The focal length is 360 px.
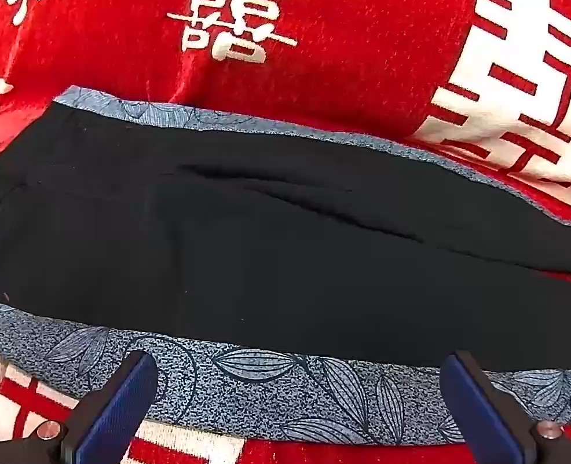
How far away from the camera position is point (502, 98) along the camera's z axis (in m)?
0.374

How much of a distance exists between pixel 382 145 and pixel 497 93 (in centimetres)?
17.3

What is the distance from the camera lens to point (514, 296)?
259 millimetres

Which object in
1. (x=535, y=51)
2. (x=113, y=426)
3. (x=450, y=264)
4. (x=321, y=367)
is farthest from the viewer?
(x=535, y=51)

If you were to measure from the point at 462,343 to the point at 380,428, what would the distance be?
0.297 ft

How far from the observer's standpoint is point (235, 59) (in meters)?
0.399

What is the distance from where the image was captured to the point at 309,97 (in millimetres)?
423

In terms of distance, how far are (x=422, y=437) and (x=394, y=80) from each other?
37.5cm

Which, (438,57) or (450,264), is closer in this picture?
(450,264)

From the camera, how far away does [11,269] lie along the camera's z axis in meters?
0.229

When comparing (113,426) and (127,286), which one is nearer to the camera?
(113,426)

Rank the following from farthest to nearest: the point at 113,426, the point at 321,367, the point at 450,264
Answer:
1. the point at 450,264
2. the point at 321,367
3. the point at 113,426

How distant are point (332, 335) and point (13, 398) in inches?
9.43

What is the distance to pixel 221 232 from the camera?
26.5cm

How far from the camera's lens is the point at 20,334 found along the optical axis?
0.196 meters

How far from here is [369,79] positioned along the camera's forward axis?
392 millimetres

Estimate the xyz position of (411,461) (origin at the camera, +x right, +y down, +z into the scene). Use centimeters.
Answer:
(7.8, 14.2, 17.8)

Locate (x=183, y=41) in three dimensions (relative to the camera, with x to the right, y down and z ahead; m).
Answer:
(-0.134, -0.252, 0.409)

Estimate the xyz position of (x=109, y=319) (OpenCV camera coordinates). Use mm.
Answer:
(-119, 57, 214)

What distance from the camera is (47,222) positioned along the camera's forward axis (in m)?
0.267

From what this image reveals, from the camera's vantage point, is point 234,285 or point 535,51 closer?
point 234,285

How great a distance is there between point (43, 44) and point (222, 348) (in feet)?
1.686

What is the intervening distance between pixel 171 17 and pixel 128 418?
0.479 meters
